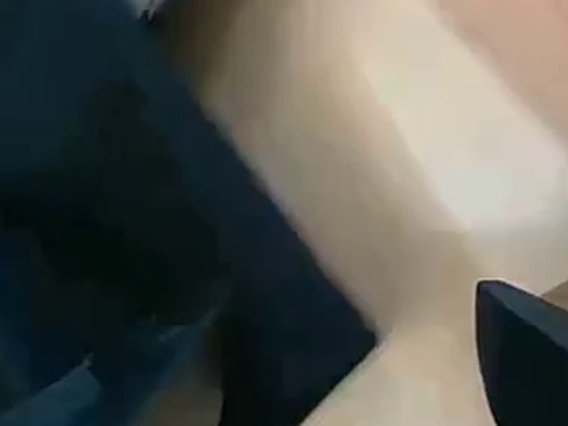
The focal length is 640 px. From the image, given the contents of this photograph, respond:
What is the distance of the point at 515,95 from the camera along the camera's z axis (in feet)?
0.375

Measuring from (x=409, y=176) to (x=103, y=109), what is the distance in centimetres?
7.7

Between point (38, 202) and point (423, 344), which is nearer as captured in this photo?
point (423, 344)

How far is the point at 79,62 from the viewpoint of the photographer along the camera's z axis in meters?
0.161

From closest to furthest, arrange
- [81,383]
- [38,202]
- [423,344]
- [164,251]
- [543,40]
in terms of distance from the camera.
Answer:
1. [81,383]
2. [543,40]
3. [423,344]
4. [164,251]
5. [38,202]

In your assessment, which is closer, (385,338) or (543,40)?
(543,40)

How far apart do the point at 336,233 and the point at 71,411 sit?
85 mm

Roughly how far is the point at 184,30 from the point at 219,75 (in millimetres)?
19

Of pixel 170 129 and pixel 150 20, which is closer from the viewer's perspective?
pixel 170 129

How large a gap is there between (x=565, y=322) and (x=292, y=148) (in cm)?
7.9

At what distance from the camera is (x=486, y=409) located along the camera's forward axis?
123mm

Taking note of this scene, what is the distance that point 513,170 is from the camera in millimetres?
116

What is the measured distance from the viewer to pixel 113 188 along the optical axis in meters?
0.161

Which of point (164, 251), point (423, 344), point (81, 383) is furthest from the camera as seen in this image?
point (164, 251)

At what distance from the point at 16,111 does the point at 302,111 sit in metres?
0.082

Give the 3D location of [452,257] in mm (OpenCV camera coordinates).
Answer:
(33, 9, 125)

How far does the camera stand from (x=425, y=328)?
0.130 meters

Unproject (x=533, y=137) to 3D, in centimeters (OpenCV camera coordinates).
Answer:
(4.4, -1.4, 11.3)

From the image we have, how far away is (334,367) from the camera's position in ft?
0.463

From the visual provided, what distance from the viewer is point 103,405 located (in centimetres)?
6.6

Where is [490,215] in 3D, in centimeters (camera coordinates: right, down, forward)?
(3.9, 0.1, 11.9)

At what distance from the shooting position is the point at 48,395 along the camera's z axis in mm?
69

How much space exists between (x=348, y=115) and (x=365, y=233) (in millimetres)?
26
